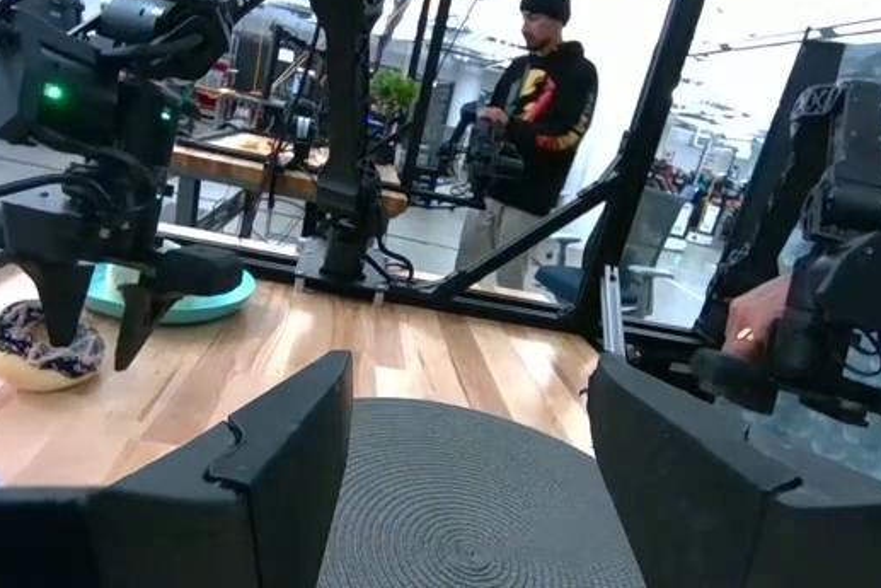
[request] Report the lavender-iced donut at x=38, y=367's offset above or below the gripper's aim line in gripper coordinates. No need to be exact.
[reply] You'd move 14 centimeters down.
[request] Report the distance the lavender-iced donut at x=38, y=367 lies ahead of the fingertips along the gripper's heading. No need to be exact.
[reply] Close to 26 centimeters.
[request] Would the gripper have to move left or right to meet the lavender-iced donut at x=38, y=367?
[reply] Pretty sure it's left.
